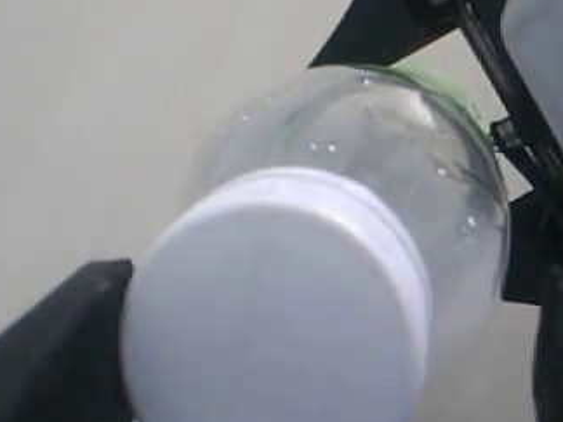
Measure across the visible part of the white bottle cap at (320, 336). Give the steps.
Actual span ≈ 3.8 cm
Edge pixels: (122, 336), (428, 336)
Span in pixels = 428 - 122 = 306 px
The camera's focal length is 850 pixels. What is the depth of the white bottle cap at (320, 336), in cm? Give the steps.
Depth = focal length · actual span / span in pixels = 850 · 3.8 / 306 = 10.6 cm
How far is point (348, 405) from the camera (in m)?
0.104
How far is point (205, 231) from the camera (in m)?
0.108
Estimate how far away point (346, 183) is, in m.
0.122
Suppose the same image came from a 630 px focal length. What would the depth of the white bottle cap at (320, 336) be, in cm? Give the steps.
Depth = focal length · actual span / span in pixels = 630 · 3.8 / 306 = 7.8 cm
